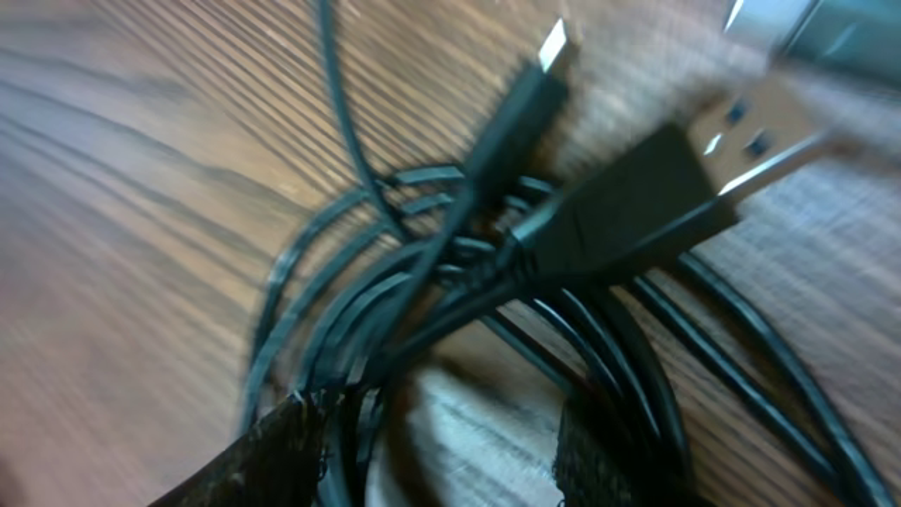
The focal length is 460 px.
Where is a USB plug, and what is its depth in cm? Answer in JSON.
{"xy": [652, 204], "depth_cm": 8.3}
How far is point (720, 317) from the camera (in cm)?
9.4
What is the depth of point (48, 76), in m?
0.161
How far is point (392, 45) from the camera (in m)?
0.114
